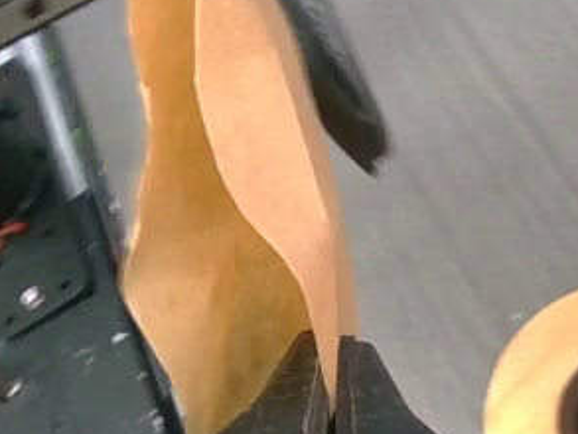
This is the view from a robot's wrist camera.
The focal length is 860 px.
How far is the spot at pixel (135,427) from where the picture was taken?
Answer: It's 17.8 in away.
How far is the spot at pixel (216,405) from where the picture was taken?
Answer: It's 5.4 in away.
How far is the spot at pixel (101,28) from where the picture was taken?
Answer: It's 23.2 in away.
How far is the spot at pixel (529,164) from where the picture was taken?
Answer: It's 16.3 in away.
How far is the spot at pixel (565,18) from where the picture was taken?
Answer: It's 17.3 in away.
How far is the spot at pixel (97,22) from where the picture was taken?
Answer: It's 23.4 in away.
